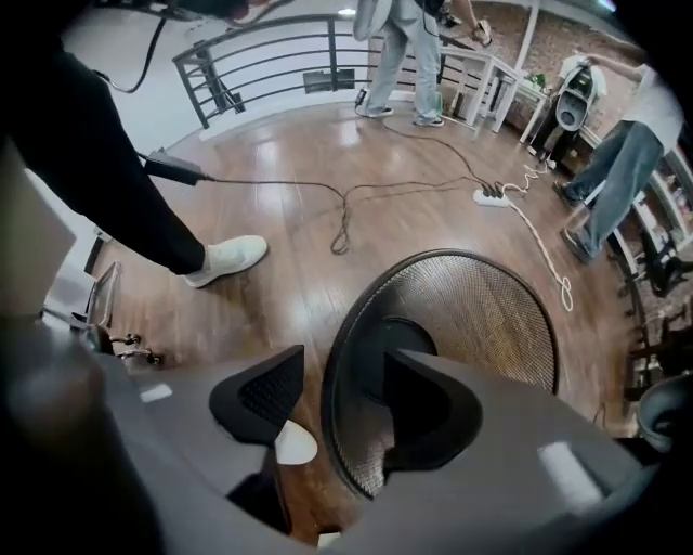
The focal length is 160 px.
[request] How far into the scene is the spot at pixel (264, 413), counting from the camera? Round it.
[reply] It's about 5cm away.
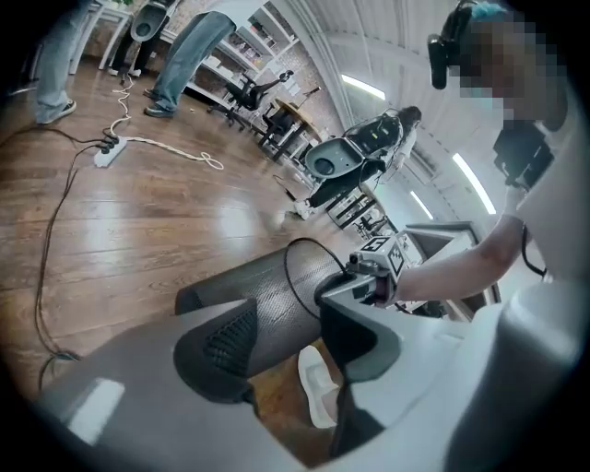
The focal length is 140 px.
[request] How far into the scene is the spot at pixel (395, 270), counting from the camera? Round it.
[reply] It's about 21cm away.
